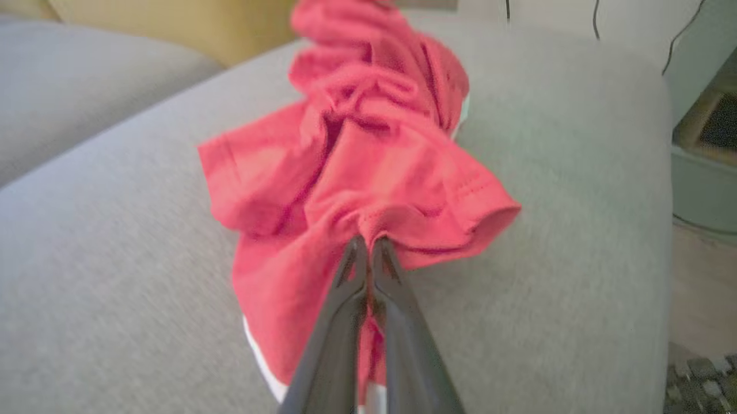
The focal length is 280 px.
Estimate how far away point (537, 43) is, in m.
0.37
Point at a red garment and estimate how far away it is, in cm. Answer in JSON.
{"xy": [344, 167], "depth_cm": 13.5}
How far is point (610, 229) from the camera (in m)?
0.18
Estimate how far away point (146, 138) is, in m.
0.24
